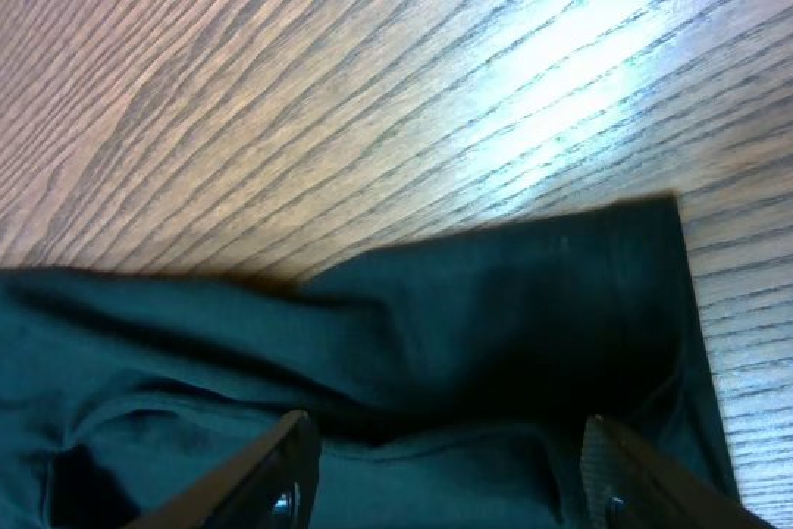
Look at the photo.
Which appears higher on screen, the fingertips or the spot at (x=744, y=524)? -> the fingertips
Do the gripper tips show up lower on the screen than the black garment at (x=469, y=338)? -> yes
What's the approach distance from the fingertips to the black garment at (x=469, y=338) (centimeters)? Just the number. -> 7.8
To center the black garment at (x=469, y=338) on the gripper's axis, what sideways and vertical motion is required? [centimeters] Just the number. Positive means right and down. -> (0.7, 2.8)
